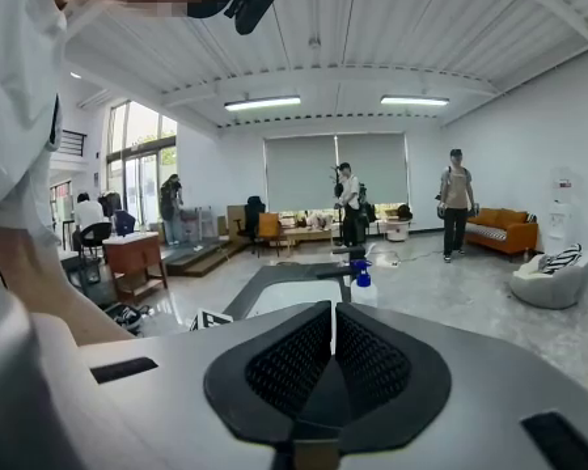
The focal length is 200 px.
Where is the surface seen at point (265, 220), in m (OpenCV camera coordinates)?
(-0.572, -0.277, 3.950)

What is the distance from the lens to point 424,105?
9.764ft

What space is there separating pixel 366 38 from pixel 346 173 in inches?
85.88

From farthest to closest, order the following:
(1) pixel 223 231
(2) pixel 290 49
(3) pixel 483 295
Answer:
1. (1) pixel 223 231
2. (2) pixel 290 49
3. (3) pixel 483 295

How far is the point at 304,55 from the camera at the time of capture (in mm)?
1894

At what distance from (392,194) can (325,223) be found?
1795mm

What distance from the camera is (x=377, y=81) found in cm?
210.6

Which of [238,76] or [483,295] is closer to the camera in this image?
[483,295]

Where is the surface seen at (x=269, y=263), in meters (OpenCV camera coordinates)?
(-0.434, 0.500, 3.501)

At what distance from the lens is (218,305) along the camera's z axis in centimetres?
225.5

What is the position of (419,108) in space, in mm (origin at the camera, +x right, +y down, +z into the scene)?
(2629, -2717, 3136)

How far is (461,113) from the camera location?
268.3cm

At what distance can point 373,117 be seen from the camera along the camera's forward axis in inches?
150.90

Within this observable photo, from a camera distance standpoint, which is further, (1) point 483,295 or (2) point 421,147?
(2) point 421,147

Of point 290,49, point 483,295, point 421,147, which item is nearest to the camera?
point 483,295

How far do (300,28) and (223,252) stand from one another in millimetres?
3991

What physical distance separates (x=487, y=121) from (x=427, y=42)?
7.331 feet

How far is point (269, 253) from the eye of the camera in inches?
160.26

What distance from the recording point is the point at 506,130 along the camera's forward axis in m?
1.831

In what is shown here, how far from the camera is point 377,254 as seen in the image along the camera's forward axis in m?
3.221

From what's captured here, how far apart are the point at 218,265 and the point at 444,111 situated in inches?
228.08

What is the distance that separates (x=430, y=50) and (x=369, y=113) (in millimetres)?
2288

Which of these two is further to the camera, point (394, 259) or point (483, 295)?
point (394, 259)
